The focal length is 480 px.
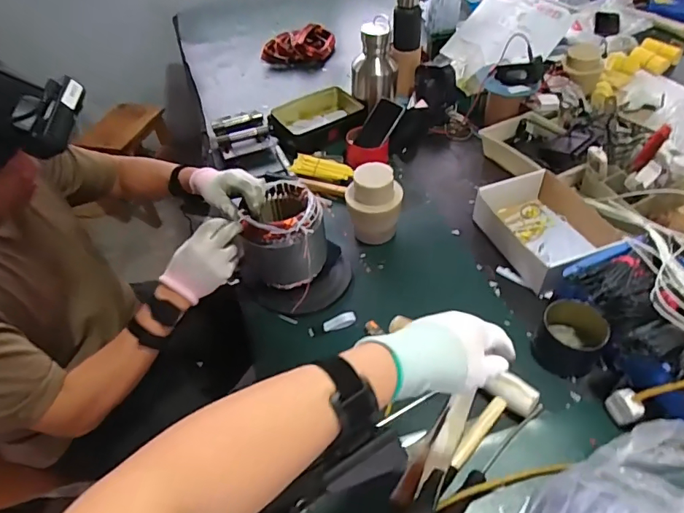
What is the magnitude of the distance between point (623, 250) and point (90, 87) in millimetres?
2595

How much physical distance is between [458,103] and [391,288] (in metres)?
0.685

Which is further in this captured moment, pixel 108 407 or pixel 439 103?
pixel 439 103

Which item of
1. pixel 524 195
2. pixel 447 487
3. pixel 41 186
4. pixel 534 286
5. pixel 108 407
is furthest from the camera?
pixel 524 195

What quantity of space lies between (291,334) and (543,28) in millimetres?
1046

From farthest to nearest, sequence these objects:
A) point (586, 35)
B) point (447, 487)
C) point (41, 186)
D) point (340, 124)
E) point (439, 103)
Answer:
point (586, 35) → point (439, 103) → point (340, 124) → point (41, 186) → point (447, 487)

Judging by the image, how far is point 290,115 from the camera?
1354 millimetres

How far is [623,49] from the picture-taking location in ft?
5.090

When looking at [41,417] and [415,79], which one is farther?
[415,79]

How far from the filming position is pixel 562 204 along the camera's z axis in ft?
3.532

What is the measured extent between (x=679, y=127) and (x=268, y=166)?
97.0 centimetres

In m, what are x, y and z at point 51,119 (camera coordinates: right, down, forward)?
(-0.326, -0.153, 0.540)

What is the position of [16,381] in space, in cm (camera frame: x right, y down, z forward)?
(-47.2, 18.1, 69.9)

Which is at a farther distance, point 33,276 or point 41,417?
point 33,276

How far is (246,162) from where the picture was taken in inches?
48.73

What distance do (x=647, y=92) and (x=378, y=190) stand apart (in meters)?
0.947

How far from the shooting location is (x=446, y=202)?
1.138m

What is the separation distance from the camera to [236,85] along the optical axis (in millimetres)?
1571

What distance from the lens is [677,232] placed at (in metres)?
0.853

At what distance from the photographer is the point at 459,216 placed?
109.6 centimetres

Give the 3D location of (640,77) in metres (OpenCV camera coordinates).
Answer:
(0.890, -0.533, 1.437)

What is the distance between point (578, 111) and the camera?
1.263 meters

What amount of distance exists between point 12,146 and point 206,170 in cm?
34.5
